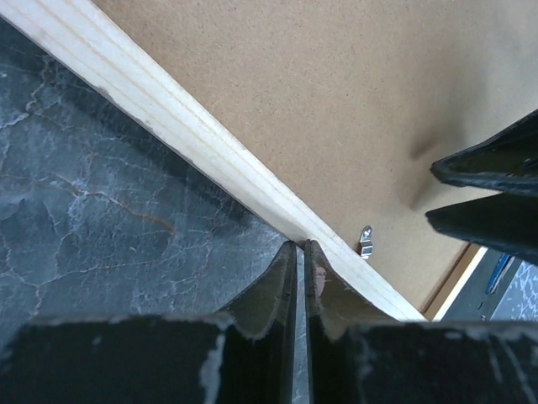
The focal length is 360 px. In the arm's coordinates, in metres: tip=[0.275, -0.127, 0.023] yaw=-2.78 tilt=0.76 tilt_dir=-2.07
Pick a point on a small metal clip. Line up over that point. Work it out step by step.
Small metal clip: at (366, 233)
Where the gripper would land: (276, 232)
Gap right in the picture ≈ 0.049 m
Gap up in the picture ≈ -0.013 m
Picture right, in the arm's axes = (cos(yaw), sin(yaw)) = (cos(-2.78), sin(-2.78)) = (-0.935, -0.354)
Picture up, in the arm's axes = (-sin(yaw), cos(yaw)) = (0.354, -0.935)
Move = gap right × picture right + gap up × picture up = 0.049 × (-0.935, -0.354) + (-0.013) × (0.354, -0.935) = (-0.050, -0.005) m
Target = tip + move = (0.275, -0.127) + (-0.050, -0.005) = (0.225, -0.132) m
Length of the move = √((-0.050)² + (-0.005)²) = 0.050 m
Lined up before moving (within 0.02 m)? 0.050 ≥ 0.02, so no
